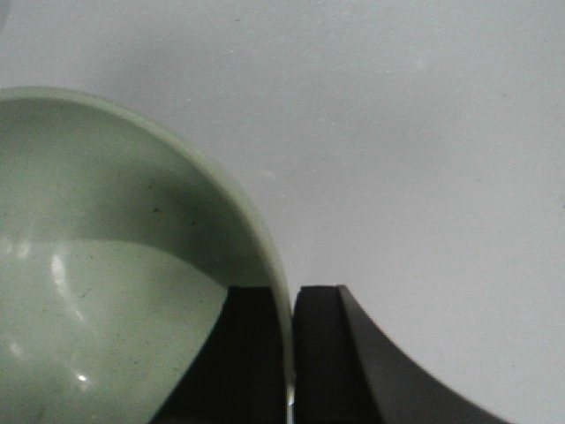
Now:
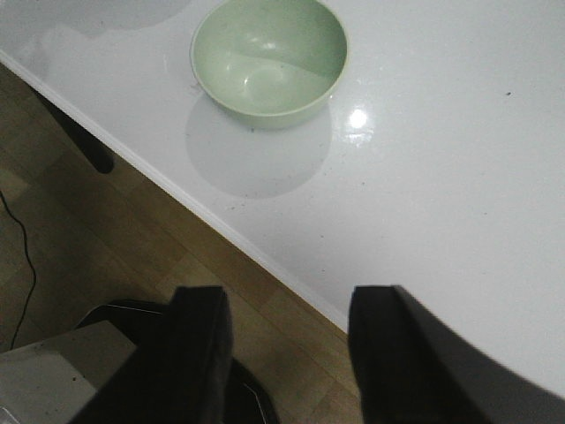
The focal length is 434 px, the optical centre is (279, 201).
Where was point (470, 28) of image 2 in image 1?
[501, 57]
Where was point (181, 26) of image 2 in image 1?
out of view
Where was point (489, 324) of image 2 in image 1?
out of view
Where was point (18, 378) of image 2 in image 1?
out of view
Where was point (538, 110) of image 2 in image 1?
out of view
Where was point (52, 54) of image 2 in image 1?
out of view
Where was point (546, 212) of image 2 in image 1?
out of view
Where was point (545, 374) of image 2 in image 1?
out of view
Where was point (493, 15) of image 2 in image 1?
[547, 20]
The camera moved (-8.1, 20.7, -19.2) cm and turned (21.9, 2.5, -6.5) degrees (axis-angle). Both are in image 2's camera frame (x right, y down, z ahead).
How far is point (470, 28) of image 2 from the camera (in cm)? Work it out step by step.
In image 1: (501, 57)
Lens distortion: small
With the camera's turn undone = (501, 57) rotated by (-21.9, -2.5, 6.5) degrees = (474, 252)
Disparity in y = 252 - 28 = 224 px
Pixels from centre = 252 - 201 = 51 px
Depth = (focal length * move down - pixels from centre * move ahead) / disparity = (434 * 20.7 - 51 * (-19.2)) / 224 = (8983.8 - (-979.2)) / 224 = 9963 / 224 = 44.5 cm
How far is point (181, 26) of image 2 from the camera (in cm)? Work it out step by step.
In image 1: out of view, so can't triangulate
Depth by eye: about 45.8 cm
